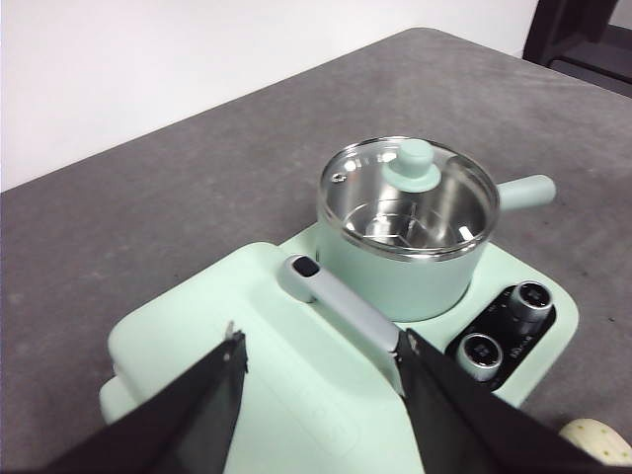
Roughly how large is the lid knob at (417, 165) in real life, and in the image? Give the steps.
Real size ≈ 4.3 cm
Opposite edges: (400, 189), (432, 146)
Size in pixels = √((432 − 400)² + (189 − 146)²) = 54 px
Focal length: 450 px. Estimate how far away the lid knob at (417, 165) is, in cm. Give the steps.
Depth = focal length × real size / size in pixels = 450 × 4.3 / 54 = 35.8 cm
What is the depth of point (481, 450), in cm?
7.2
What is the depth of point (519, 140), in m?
0.713
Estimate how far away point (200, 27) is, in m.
0.682
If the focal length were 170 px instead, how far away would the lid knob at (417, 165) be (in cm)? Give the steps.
Depth = focal length × real size / size in pixels = 170 × 4.3 / 54 = 13.5 cm
